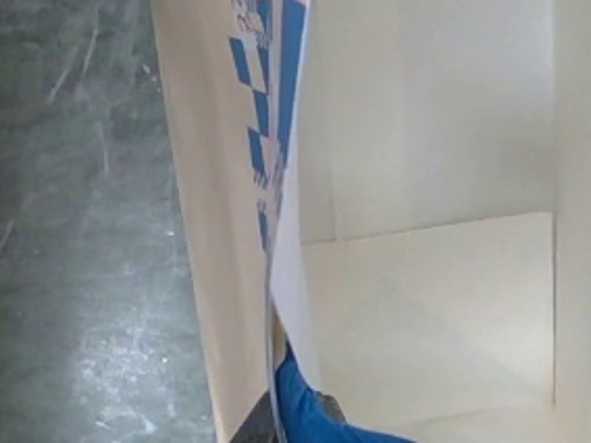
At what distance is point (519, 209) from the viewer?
0.369 metres

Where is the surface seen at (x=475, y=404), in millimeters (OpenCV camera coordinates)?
(77, 79, 377)

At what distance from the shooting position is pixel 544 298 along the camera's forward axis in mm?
374

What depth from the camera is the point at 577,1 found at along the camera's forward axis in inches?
13.86

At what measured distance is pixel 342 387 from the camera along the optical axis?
0.369 metres

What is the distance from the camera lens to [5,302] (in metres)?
0.369

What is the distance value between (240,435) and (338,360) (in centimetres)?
25.4

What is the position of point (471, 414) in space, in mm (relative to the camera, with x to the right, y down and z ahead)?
(76, 83, 377)

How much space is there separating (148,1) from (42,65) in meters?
0.047

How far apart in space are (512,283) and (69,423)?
0.645 ft

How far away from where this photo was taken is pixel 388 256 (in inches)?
14.34

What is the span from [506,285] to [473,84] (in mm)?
84

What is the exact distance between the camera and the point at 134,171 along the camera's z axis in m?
0.363

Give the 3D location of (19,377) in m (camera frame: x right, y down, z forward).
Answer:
(-0.114, 0.066, 0.376)

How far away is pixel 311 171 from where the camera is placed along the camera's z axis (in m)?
0.355

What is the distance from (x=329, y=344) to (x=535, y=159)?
113 mm

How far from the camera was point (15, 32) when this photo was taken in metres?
0.350

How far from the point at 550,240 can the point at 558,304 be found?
0.091 ft
